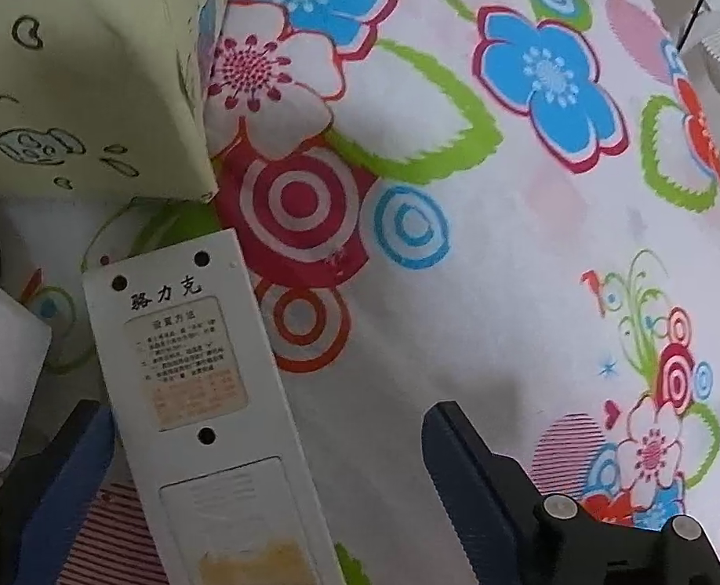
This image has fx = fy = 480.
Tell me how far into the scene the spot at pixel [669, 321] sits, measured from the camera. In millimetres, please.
The depth is 174 mm.
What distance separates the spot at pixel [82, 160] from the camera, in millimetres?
That's 96 mm.
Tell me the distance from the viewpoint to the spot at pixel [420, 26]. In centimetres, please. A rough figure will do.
That's 18 cm.
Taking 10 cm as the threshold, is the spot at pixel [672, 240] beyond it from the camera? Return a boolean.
True
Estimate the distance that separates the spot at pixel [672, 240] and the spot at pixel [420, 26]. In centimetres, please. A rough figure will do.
approx 14 cm
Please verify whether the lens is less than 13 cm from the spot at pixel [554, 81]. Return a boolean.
False
